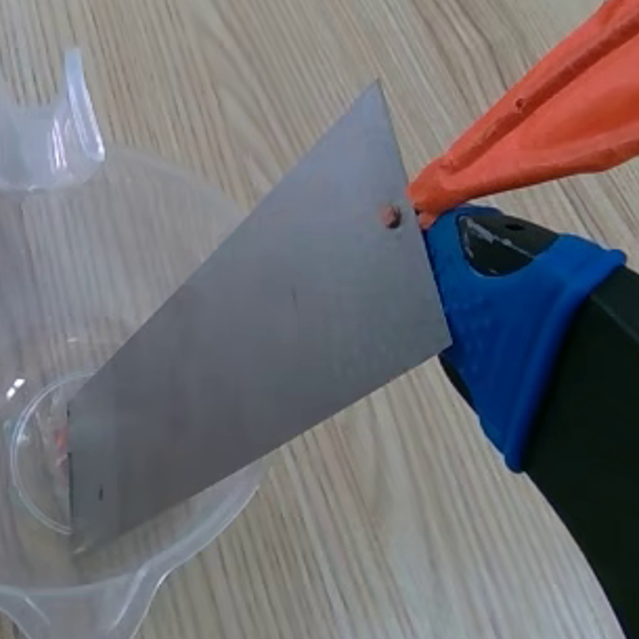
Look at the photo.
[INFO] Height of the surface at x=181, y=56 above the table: 0 millimeters
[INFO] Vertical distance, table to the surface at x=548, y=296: 161 millimeters
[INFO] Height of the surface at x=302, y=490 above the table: 0 millimeters
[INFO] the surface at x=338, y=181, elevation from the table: 143 millimeters
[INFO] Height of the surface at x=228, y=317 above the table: 112 millimeters
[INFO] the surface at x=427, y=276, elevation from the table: 148 millimeters
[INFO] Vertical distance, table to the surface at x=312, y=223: 137 millimeters
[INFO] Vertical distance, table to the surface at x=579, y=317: 163 millimeters
